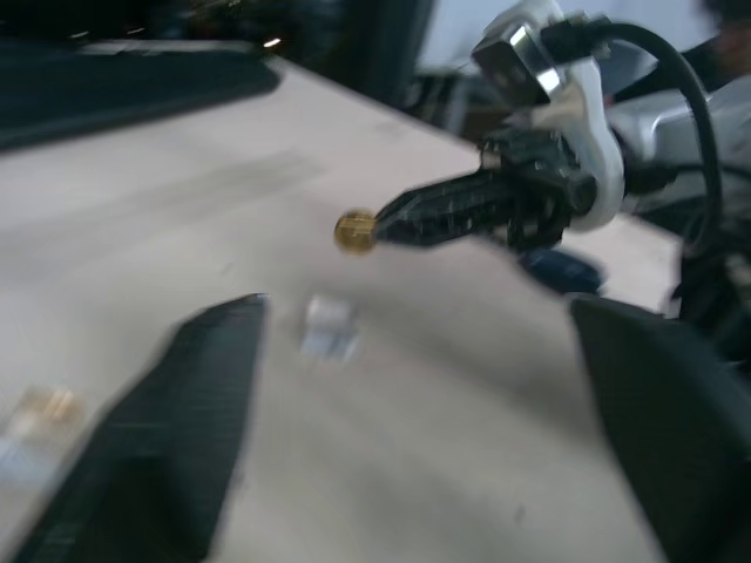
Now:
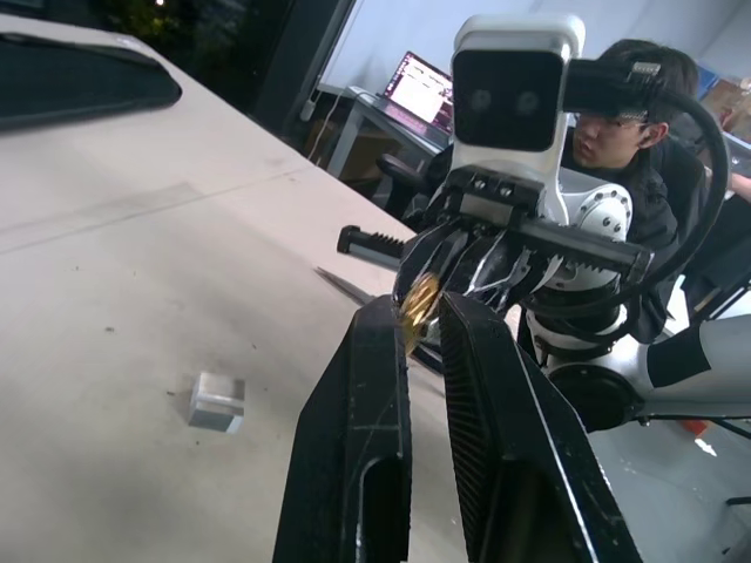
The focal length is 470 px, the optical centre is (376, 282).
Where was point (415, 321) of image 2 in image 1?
moved
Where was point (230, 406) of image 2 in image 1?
[342, 331]
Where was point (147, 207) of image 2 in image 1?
[256, 171]
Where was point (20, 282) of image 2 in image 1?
[147, 235]
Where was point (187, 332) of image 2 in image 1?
[297, 270]
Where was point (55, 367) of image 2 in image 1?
[177, 301]
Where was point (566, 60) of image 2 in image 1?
moved
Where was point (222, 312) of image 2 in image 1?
[331, 253]
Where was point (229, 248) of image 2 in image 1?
[336, 199]
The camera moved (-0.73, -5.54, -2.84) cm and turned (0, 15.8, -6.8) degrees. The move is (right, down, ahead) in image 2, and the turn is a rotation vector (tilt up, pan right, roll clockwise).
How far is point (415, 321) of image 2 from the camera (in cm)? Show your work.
Same point in image 1: it moved, so can't triangulate
Depth ≈ 12.6 cm
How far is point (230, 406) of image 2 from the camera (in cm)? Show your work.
Same point in image 1: (342, 331)
Lens distortion: small
Corrected for the turn = (342, 331) rotated by (0, -15.8, 6.8) degrees = (200, 321)
Shift in y = 321 - 406 = -85 px
Pixels from centre = 321 - 282 = 39 px
Depth = (focal length * move down - pixels from centre * move ahead) / shift = (470 * (-5.54) - 39 * (-2.84)) / (-85) = (-2603.8 - (-110.76)) / (-85) = -2493.04 / (-85) = 29.3 cm
